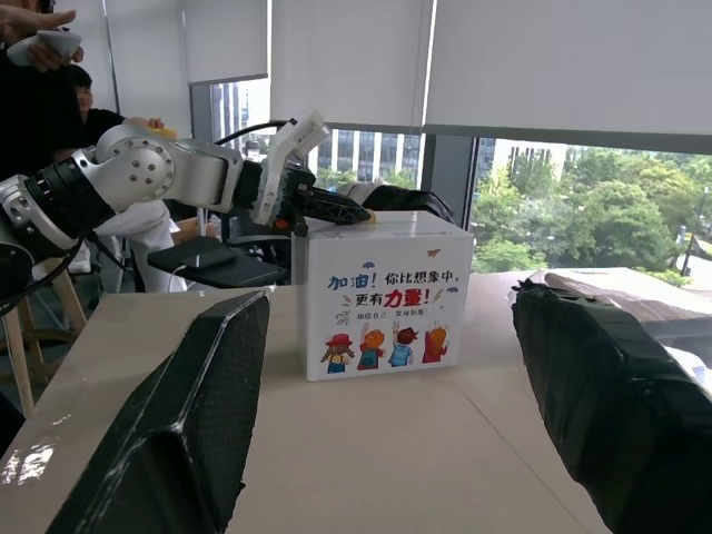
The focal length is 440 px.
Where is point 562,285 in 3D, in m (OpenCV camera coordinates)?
(0.253, 0.021, 0.525)

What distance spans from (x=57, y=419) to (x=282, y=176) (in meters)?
0.298

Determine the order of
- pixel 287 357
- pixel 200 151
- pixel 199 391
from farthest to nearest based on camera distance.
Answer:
pixel 287 357
pixel 200 151
pixel 199 391

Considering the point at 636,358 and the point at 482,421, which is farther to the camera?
the point at 482,421

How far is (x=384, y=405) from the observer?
422mm

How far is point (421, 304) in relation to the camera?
1.505 feet

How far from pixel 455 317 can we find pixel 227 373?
421mm

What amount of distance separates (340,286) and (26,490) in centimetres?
29.3

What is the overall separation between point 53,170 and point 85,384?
0.212 meters

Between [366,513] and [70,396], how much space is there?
0.997 feet

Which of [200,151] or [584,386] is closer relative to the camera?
[584,386]

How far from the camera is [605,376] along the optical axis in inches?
2.66

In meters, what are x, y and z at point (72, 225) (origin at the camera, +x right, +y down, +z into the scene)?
(-0.229, -0.035, 0.362)

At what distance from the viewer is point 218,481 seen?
0.068 metres

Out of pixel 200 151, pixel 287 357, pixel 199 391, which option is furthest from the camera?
pixel 287 357

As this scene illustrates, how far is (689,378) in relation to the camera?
62 millimetres

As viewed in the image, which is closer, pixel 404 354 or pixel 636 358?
pixel 636 358

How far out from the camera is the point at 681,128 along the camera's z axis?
0.789m

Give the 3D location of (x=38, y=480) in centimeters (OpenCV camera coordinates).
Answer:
(-23.4, 16.0, 32.9)

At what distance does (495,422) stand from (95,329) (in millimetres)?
478

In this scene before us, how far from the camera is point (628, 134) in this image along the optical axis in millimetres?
867

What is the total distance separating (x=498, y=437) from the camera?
0.386 m

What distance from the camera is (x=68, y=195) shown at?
0.353 m
